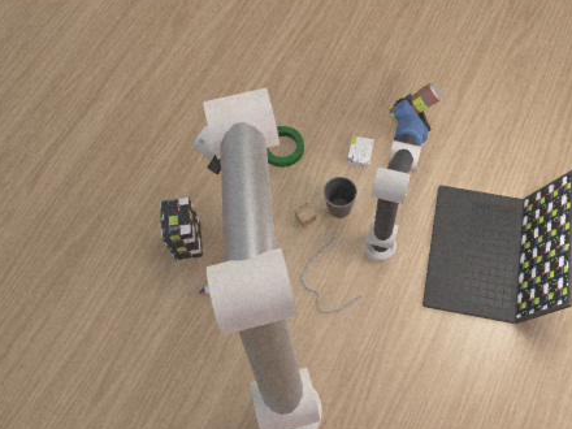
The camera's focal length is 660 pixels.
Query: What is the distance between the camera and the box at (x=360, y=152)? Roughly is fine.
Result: 1.7 metres
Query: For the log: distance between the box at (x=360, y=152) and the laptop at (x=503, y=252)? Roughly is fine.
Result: 0.4 metres
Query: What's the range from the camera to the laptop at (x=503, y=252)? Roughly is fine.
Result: 1.6 metres
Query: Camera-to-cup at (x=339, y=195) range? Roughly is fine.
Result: 1.7 metres
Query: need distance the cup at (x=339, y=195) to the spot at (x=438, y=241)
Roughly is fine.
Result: 0.3 metres
